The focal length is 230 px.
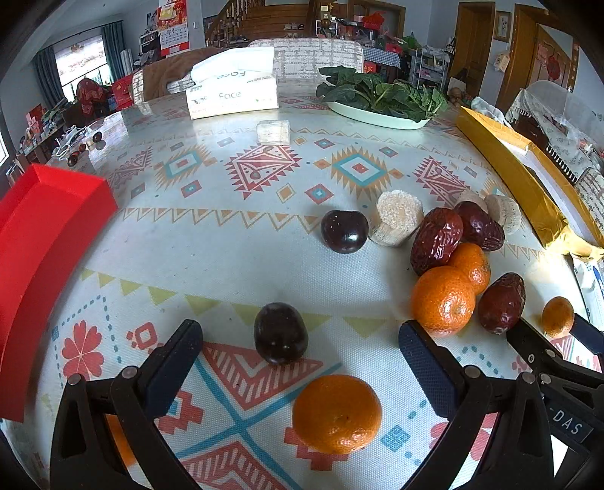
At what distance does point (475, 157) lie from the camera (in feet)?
0.81

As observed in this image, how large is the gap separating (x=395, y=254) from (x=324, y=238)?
0.05 meters

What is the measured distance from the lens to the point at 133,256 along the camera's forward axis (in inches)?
5.64

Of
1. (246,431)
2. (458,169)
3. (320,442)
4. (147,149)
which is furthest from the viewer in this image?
(147,149)

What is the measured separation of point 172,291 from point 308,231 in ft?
0.32

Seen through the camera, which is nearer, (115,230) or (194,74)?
(115,230)

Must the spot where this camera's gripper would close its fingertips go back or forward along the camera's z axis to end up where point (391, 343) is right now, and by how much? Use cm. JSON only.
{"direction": "back", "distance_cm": 2.1}

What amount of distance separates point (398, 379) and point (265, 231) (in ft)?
0.40

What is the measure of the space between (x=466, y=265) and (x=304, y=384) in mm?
107

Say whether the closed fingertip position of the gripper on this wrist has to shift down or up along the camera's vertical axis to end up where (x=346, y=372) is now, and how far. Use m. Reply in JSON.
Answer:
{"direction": "down", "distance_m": 0.024}

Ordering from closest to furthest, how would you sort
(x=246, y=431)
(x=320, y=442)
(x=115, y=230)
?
(x=320, y=442), (x=246, y=431), (x=115, y=230)

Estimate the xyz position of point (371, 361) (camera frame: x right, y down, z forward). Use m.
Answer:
(0.036, 0.055, 0.105)

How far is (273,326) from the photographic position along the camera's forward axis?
0.305ft

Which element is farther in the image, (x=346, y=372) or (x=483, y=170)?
(x=483, y=170)

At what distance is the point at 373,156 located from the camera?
0.22m

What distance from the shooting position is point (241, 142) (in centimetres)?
23.5

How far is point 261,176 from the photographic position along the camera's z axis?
19.4 centimetres

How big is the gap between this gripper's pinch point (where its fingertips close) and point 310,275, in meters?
0.02

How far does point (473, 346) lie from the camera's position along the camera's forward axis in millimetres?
104

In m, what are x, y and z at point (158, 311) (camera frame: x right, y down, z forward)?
(-0.087, 0.035, 0.119)

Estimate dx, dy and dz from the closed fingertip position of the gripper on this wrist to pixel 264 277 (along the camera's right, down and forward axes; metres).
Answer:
(-0.021, -0.021, 0.004)

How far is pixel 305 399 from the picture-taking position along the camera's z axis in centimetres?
7.5

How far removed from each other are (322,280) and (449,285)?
7.0cm

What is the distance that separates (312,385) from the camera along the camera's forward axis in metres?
0.08

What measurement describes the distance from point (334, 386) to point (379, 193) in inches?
6.06

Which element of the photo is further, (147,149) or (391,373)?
(147,149)

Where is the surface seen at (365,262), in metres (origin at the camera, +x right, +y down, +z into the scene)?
(0.040, 0.006, 0.140)
